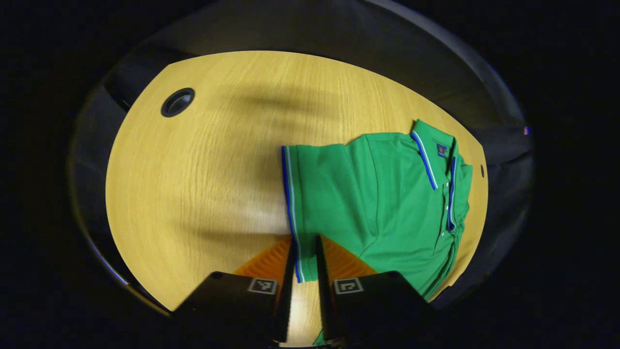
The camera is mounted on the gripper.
**What's the straight distance from the shirt near (387, 203) over to the spot at pixel (405, 154), in centimeters? Tell me briefly.**
Looks like 7.9 centimeters.

**Work out how far the spot at pixel (405, 154) is from the camera's viewpoint. Answer in centimeters. Tell me briefly.**
The spot at pixel (405, 154) sits about 17.5 centimeters away.

**Compute the depth of the spot at pixel (271, 93) in camera coordinates. Answer in centimeters. Tell me briefly.**
Depth: 14.5 centimeters.

**depth from camera for the shirt near (387, 203)
Answer in centimeters. Tell me briefly.**
Depth: 16.0 centimeters.

**Estimate depth: the spot at pixel (241, 151). Answer in centimeters. Tell me briefly.**
The camera is 13.2 centimeters from the spot at pixel (241, 151).

**Depth estimate for the spot at pixel (438, 214), please. Answer in centimeters. Tell me briefly.**
Around 18.0 centimeters.

